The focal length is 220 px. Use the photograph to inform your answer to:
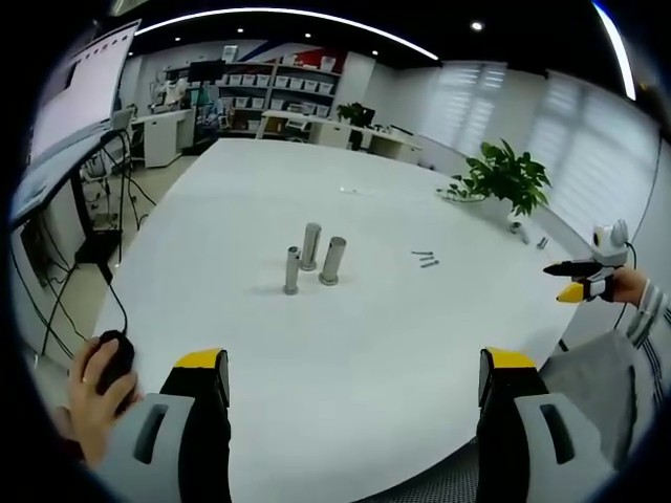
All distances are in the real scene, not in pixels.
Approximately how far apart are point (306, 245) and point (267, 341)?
13.1 cm

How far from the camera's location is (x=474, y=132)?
8.298 ft

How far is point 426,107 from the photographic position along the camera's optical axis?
11.224 feet

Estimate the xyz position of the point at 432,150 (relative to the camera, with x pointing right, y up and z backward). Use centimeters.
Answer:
(141.1, 184.5, -336.3)

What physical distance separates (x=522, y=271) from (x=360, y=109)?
3337mm

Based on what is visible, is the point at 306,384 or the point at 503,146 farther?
the point at 503,146

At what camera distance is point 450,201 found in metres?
0.82

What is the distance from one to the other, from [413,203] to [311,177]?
0.31 m

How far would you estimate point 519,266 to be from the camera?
0.54 m

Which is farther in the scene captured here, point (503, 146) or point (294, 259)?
point (503, 146)

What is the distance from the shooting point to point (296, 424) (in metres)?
0.15

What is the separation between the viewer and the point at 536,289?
0.46 meters

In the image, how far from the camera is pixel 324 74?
11.850 feet

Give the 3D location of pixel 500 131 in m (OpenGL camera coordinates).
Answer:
(1.995, 1.671, -2.117)

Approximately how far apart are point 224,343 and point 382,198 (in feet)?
1.75

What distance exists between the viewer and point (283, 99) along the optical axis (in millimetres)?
3689

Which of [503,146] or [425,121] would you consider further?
[425,121]
